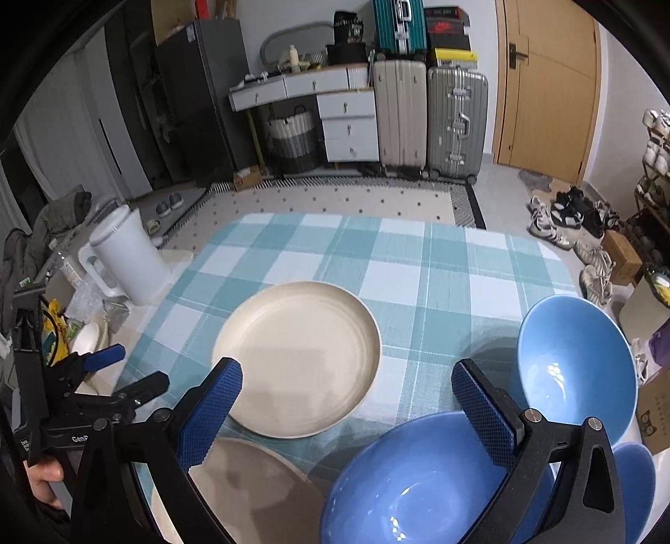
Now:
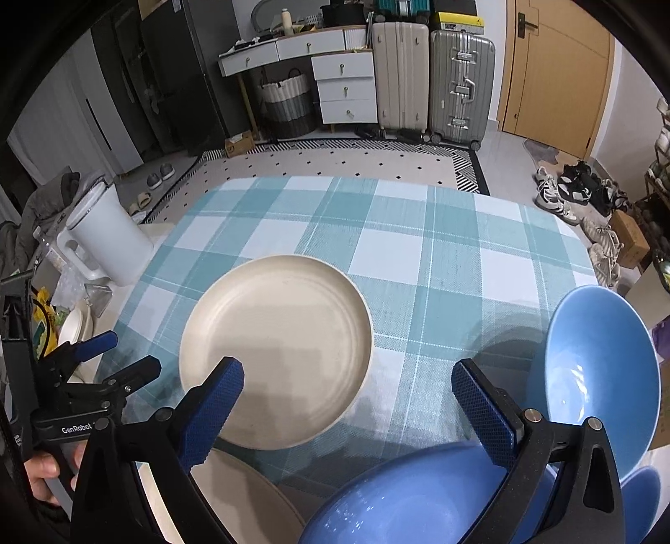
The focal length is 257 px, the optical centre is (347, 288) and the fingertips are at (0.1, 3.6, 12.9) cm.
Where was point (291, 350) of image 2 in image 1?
[310, 358]
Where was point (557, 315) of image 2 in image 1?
[527, 321]
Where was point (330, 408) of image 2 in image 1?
[344, 405]
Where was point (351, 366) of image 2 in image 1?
[363, 371]
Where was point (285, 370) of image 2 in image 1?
[306, 374]
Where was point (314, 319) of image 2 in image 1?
[331, 334]
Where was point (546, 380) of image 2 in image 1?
[522, 378]
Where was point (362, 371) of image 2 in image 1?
[371, 375]
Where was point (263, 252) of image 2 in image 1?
[284, 279]
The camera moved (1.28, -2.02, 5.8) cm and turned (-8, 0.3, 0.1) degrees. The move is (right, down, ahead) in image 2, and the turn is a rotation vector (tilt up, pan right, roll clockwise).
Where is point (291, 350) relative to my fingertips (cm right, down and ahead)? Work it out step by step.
Match in image 1: (310, 358)
Lens distortion: small
Corrected for the turn = (310, 358) rotated by (8, -0.3, -0.1) degrees = (310, 321)
Parallax in y = 321 - 350 = -29 px
Pixels from centre = 321 - 288 = 33 px
Depth = (focal length * move down - pixels from centre * move ahead) / parallax = (257 * (-2.02) - 33 * 5.8) / (-29) = (-519.14 - 191.4) / (-29) = -710.54 / (-29) = 24.5 cm
Right of the camera ~ -5.6 cm
Down from the camera ~ 6.2 cm
From the fingertips = (right, down, depth) - fingertips = (-5.6, 6.2, 24.5) - (0.1, 3.6, 12.9) = (-5.7, 2.6, 11.6) cm
Between the fingers? no
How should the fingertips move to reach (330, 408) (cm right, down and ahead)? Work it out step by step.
Match in image 1: (344, 405)
Lens distortion: small
Corrected for the turn = (344, 405) rotated by (8, -0.3, -0.1) degrees = (343, 364)
Parallax in y = 364 - 408 = -44 px
Pixels from centre = 364 - 288 = 76 px
Depth = (focal length * move down - pixels from centre * move ahead) / parallax = (257 * (-2.02) - 76 * 5.8) / (-44) = (-519.14 - 440.8) / (-44) = -959.94 / (-44) = 21.8 cm
Right of the camera ~ -1.6 cm
Down from the camera ~ 11.1 cm
From the fingertips = (right, down, depth) - fingertips = (-1.6, 11.1, 21.8) - (0.1, 3.6, 12.9) = (-1.7, 7.5, 8.9) cm
Between the fingers? no
